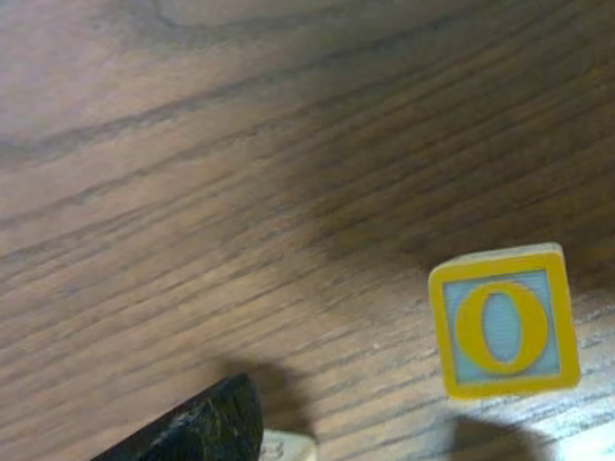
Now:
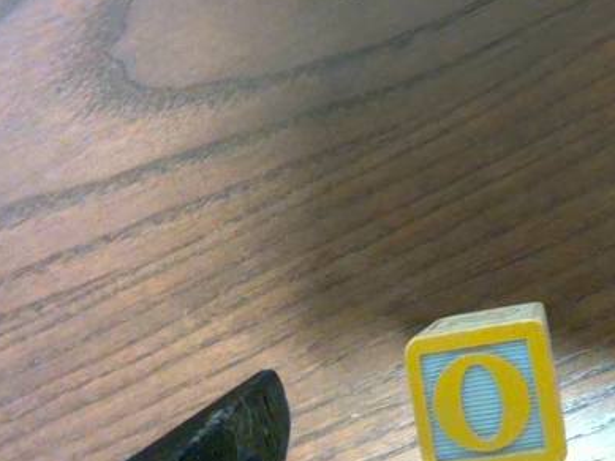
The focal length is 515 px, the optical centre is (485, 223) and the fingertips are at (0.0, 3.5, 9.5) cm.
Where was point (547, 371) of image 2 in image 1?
[564, 301]
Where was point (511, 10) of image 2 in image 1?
out of view
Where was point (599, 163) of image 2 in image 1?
out of view
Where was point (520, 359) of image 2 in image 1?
[540, 288]
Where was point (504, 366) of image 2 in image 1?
[523, 295]
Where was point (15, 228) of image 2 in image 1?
[55, 161]
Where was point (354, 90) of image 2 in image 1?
[383, 32]
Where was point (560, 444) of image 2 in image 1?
[573, 372]
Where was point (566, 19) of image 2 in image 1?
out of view
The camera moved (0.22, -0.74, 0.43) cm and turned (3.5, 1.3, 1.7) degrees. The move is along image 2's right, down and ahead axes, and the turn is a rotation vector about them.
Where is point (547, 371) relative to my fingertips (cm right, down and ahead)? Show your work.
In image 1: (564, 301)
Lens distortion: small
Without the rotation = (564, 301) rotated by (-3.5, -1.3, -1.7) degrees = (556, 331)
Disparity in y = 331 − 371 = -40 px
Pixels from centre = 331 − 223 = 108 px
Depth = (focal length × move down − pixels from centre × move ahead) / disparity = (515 × (-0.74) − 108 × 0.43) / (-40) = (-381.1 − 46.44) / (-40) = -427.54 / (-40) = 10.7 cm
Right of the camera = (x − centre x) × depth / focal length = (547 − 485) × 10.7 / 515 = 1.3 cm
Down from the camera = (y − centre y) × depth / focal length = (371 − 223) × 10.7 / 515 = 3.1 cm
Offset = (right, down, depth) − fingertips = (1.3, 3.1, 10.7) − (0.0, 3.5, 9.5) = (1.3, -0.4, 1.2) cm
Between the fingers? maybe
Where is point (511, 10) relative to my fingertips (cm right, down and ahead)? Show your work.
In image 1: out of view, so can't triangulate
Depth by eye ≈ 13.7 cm
Right of the camera = (x − centre x) × depth / focal length = (511 − 485) × 13.7 / 515 = 0.7 cm
Down from the camera = (y − centre y) × depth / focal length = (10 − 223) × 13.7 / 515 = -5.7 cm
Offset = (right, down, depth) − fingertips = (0.7, -5.7, 13.7) − (0.0, 3.5, 9.5) = (0.7, -9.2, 4.2) cm
Between the fingers? no
